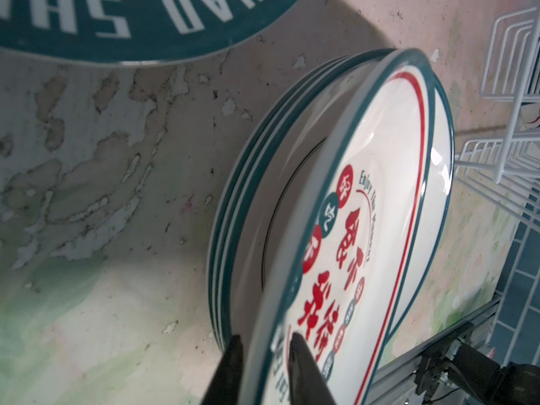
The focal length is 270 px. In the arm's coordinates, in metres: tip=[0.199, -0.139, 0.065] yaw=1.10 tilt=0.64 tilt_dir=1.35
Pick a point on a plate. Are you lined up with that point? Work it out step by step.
Plate: pixel (334, 281)
Going straight down, the gripper lands at: (197, 267)
Offset right in the image ≈ 0.064 m
Offset up in the image ≈ -0.013 m
Image right, in the arm's axes = (cos(yaw), sin(yaw)) = (cos(1.10), sin(1.10)) = (0.454, 0.891)
Image up, in the arm's axes = (-sin(yaw), cos(yaw)) = (-0.891, 0.454)
Move = offset right × image right + offset up × image up = 0.064 × (0.454, 0.891) + (-0.013) × (-0.891, 0.454) = (0.041, 0.051) m
Target = tip + move = (0.199, -0.139) + (0.041, 0.051) = (0.240, -0.088) m
Length of the move = √(0.041² + 0.051²) = 0.065 m
Lined up (within 0.02 m)? 0.065 ≥ 0.02, so no
